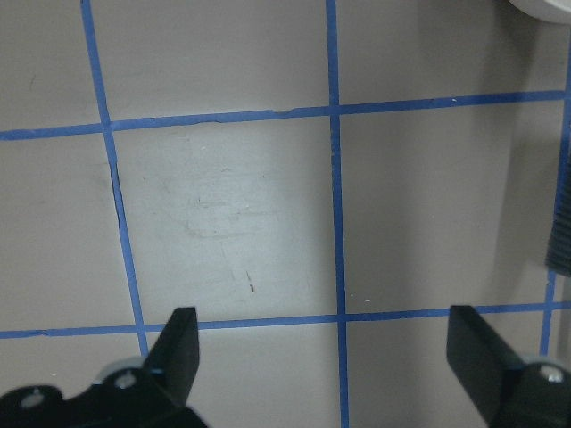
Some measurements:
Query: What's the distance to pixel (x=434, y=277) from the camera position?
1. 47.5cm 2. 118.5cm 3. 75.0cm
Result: 1
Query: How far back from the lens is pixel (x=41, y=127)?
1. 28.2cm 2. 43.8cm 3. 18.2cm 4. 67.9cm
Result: 2
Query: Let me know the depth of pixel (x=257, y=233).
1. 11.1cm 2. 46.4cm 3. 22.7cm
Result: 2
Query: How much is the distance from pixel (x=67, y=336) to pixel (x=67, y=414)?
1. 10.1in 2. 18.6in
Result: 2
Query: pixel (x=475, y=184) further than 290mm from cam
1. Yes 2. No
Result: 1
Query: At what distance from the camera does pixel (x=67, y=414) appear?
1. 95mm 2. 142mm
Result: 1
